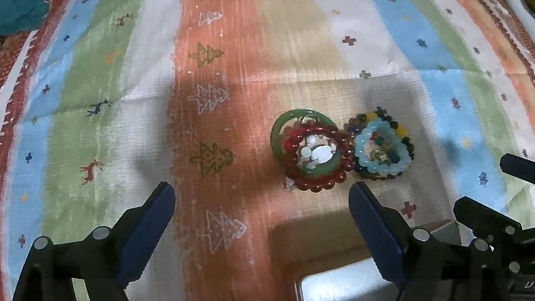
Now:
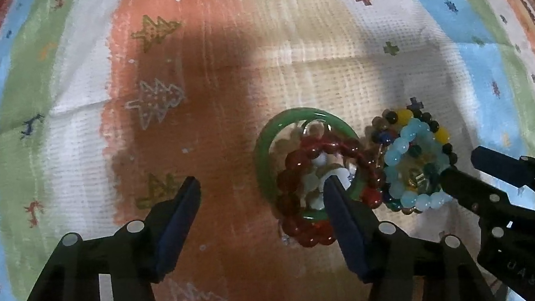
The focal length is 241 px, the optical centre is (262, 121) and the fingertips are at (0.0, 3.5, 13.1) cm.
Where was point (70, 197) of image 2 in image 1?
[133, 157]
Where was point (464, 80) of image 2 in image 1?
[422, 96]
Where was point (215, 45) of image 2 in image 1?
[248, 67]
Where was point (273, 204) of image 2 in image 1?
[281, 164]
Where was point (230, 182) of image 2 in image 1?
[254, 149]
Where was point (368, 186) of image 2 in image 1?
[344, 158]
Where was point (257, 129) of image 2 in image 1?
[273, 119]
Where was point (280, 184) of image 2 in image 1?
[286, 153]
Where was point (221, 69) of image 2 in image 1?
[251, 82]
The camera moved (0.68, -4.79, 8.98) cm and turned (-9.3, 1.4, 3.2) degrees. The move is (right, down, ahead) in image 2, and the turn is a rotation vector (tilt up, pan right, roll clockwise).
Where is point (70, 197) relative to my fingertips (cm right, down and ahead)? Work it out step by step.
Same point in image 1: (133, 157)
Lens distortion: too large to triangulate
Depth ≈ 12.9 cm
Right of the camera ≈ -14.1 cm
Down from the camera ≈ 5.6 cm
Offset = (right, down, depth) − fingertips = (-14.1, 5.6, 12.9) − (0.0, 3.5, 13.1) = (-14.1, 2.1, -0.2) cm
Would the fingertips close on that exact spot? no
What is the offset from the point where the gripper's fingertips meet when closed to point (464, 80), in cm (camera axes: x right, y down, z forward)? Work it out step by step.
Same point in image 1: (422, 96)
Lens distortion: too large to triangulate
Depth ≈ 16.9 cm
Right of the camera ≈ 19.6 cm
Down from the camera ≈ -3.9 cm
Offset = (right, down, depth) − fingertips = (19.6, -3.9, 16.9) − (0.0, 3.5, 13.1) = (19.6, -7.4, 3.8) cm
Would the fingertips close on that exact spot? no
